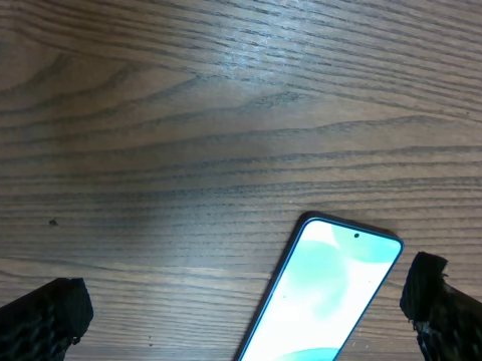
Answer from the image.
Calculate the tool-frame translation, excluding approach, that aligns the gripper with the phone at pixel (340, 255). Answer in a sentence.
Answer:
To center the phone at pixel (340, 255) on the tool axis, the gripper moves 6.9 cm to the right and 6.4 cm down.
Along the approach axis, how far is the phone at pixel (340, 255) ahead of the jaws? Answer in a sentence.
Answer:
The gripper's remaining advance to be level with the phone at pixel (340, 255) is 9.9 cm.
